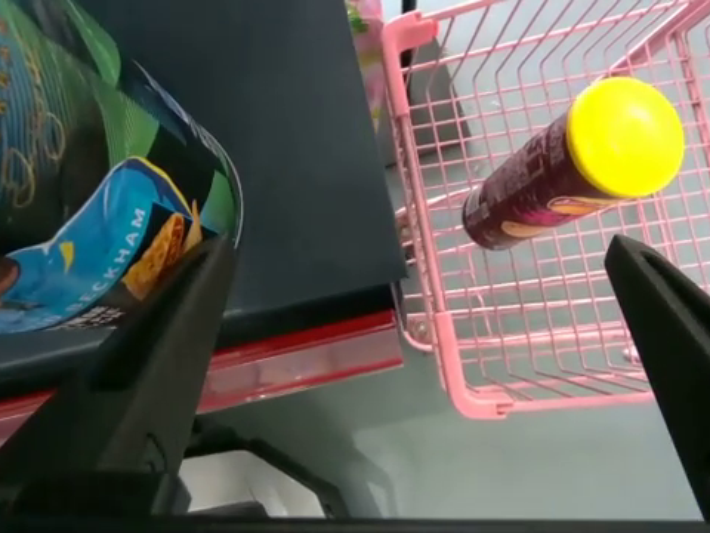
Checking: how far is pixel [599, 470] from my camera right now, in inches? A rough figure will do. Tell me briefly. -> I'd estimate 38 inches.
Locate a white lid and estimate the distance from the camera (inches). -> I don't see any white lid in this image.
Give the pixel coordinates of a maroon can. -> [577, 169]
